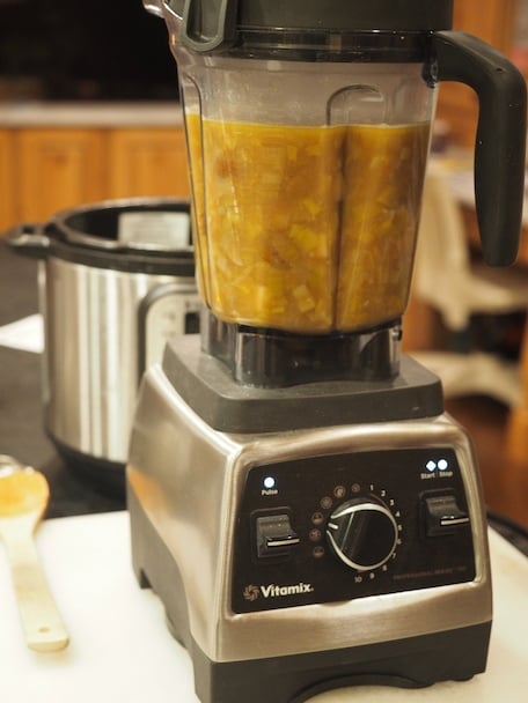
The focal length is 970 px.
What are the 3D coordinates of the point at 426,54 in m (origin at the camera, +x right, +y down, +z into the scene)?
(0.11, -0.20, 0.64)

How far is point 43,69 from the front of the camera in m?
4.46

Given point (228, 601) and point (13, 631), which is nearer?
point (228, 601)

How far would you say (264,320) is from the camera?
68cm

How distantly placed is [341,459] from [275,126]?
23 cm

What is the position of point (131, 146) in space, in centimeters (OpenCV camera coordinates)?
(-57, -88, 415)

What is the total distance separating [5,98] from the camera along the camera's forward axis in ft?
14.2

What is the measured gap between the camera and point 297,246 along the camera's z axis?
67 cm

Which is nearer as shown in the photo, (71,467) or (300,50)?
(300,50)

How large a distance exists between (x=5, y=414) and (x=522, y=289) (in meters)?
2.33

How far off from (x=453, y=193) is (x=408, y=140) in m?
2.66

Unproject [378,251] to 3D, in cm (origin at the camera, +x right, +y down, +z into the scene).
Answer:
(8, -7, 69)

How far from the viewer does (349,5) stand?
0.60 metres

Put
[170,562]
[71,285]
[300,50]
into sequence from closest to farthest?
[300,50] < [170,562] < [71,285]

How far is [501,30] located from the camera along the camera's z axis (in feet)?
13.5

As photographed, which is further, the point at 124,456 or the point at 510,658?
the point at 124,456

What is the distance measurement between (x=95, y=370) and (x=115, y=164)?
131 inches

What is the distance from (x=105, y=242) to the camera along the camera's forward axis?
938 mm

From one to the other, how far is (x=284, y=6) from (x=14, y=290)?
43.7 inches

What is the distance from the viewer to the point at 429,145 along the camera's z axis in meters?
0.70

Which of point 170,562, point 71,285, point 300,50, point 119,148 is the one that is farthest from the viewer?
point 119,148

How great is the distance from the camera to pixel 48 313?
1.01m

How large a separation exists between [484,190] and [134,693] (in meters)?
0.42
